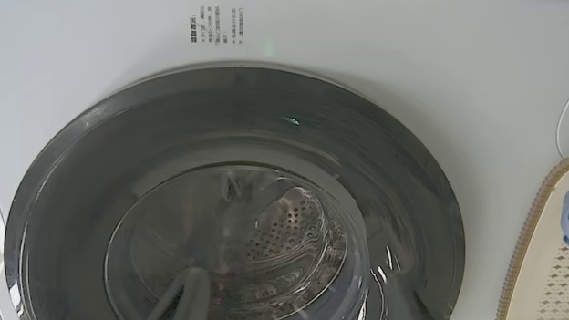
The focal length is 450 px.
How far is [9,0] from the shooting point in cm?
36.7

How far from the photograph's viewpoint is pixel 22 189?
38.1 cm

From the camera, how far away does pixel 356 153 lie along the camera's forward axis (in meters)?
0.412

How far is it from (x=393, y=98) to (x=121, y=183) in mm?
262

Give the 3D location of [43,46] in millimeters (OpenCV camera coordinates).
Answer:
(-200, -93, 381)

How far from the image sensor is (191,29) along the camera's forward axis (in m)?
0.391

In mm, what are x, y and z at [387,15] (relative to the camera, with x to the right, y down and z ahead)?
(89, -124, 406)

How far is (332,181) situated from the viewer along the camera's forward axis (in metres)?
0.433

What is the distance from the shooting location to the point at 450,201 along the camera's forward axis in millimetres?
430

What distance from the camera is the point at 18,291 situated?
0.427 m

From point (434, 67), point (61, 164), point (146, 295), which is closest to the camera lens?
point (61, 164)

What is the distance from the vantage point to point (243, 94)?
37.1 centimetres

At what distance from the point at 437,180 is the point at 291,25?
19.2 centimetres

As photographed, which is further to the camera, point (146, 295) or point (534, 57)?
point (146, 295)

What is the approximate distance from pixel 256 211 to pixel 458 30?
0.269m

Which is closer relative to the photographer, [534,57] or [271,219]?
[534,57]

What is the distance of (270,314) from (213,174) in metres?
0.208

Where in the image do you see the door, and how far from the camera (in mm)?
[66, 246], 420 mm
